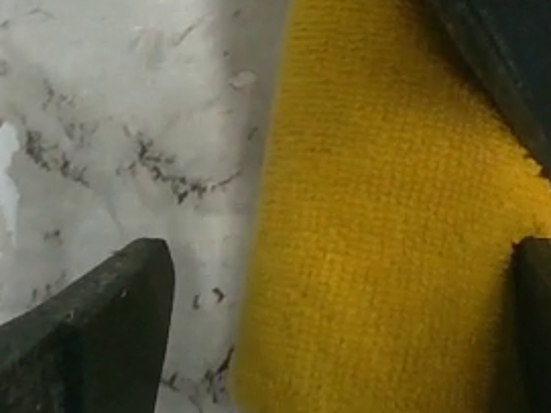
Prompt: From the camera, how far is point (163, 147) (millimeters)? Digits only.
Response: 162

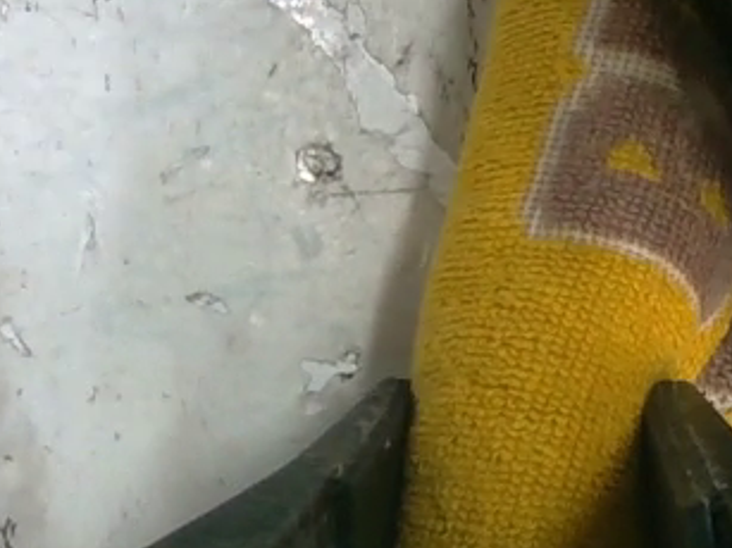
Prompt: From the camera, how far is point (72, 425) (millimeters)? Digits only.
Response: 147

